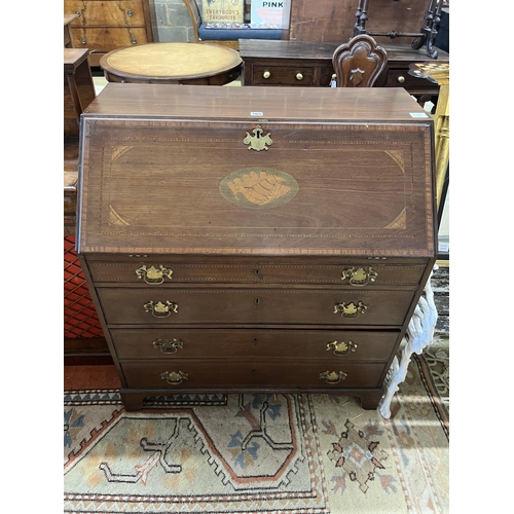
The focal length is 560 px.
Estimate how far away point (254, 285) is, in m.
1.511
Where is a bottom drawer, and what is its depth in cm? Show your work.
Position in the image: (250, 373)
Endpoints: (124, 373), (381, 373)
Size in the image = 381 − 124 = 257 px
Actual size ≈ 81.6 cm
Depth = focal length × actual size ÷ size in the image = 560 × 81.6 ÷ 257 = 177.8 cm
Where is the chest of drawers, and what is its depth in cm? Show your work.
Position in the image: (256, 234)
Endpoints: (77, 237), (435, 231)
Size in the image = √((435 − 77)² + (237 − 231)²) = 358 px
Actual size ≈ 94.8 cm
Depth = focal length × actual size ÷ size in the image = 560 × 94.8 ÷ 358 = 148.3 cm
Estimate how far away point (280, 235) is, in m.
1.435
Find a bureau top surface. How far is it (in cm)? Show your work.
Position in the image: (256, 171)
Endpoints: (80, 168), (432, 177)
Size in the image = √((432 − 80)² + (177 − 168)²) = 352 px
Actual size ≈ 92.0 cm
Depth = focal length × actual size ÷ size in the image = 560 × 92.0 ÷ 352 = 146.4 cm
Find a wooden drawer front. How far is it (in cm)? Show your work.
Position in the image: (256, 274)
Endpoints: (89, 268), (419, 274)
Size in the image = √((419 − 89)² + (274 − 268)²) = 330 px
Actual size ≈ 87.7 cm
Depth = focal length × actual size ÷ size in the image = 560 × 87.7 ÷ 330 = 148.8 cm
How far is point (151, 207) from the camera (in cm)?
143.8
